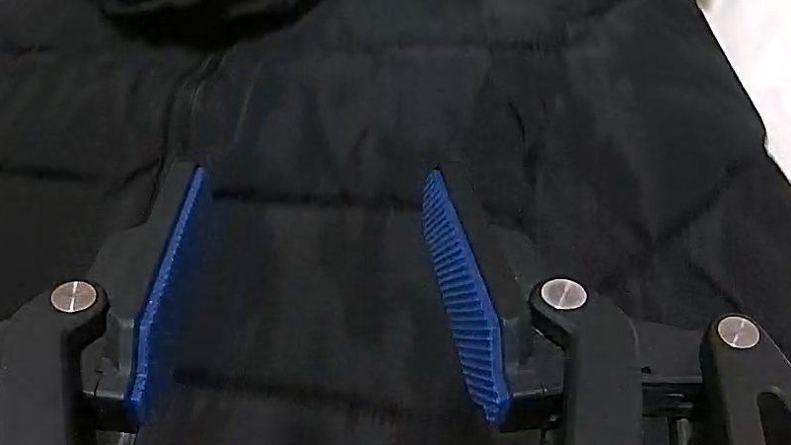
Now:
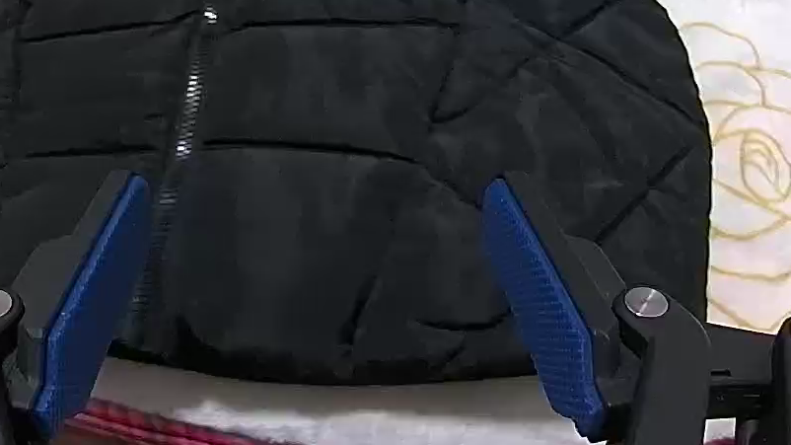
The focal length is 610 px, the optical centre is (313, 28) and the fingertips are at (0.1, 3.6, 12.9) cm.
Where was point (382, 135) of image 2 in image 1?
[403, 399]
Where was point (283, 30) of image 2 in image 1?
[275, 212]
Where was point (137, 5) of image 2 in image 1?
[83, 142]
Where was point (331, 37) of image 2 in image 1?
[343, 232]
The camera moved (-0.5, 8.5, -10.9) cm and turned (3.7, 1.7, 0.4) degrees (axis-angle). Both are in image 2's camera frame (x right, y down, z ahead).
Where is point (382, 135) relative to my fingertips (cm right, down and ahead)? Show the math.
In image 1: (403, 399)
Lens distortion: too large to triangulate
Depth ≈ 28.0 cm
Right of the camera = (x - centre x) * depth / focal length = (382 - 313) * 28.0 / 610 = 3.2 cm
Down from the camera = (y - centre y) * depth / focal length = (135 - 28) * 28.0 / 610 = 4.9 cm
From the fingertips = (right, down, depth) - fingertips = (3.2, 4.9, 28.0) - (0.1, 3.6, 12.9) = (3.1, 1.3, 15.1) cm
Would the fingertips close on that exact spot? no
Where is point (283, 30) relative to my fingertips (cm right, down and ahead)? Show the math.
In image 1: (275, 212)
Lens distortion: small
Corrected for the turn = (275, 212) rotated by (-3.7, -1.7, -0.4) degrees = (257, 257)
Disparity in y = 257 - 30 = 227 px
Pixels from centre = 257 - 28 = 229 px
Depth = (focal length * move down - pixels from centre * move ahead) / disparity = (610 * 8.5 - 229 * (-10.9)) / 227 = (5185 - (-2496.1)) / 227 = 7681.1 / 227 = 33.8 cm
Right of the camera = (x - centre x) * depth / focal length = (283 - 313) * 33.8 / 610 = -1.7 cm
Down from the camera = (y - centre y) * depth / focal length = (30 - 28) * 33.8 / 610 = 0.1 cm
From the fingertips = (right, down, depth) - fingertips = (-1.7, 0.1, 33.8) - (0.1, 3.6, 12.9) = (-1.8, -3.5, 20.9) cm
Would the fingertips close on that exact spot? no
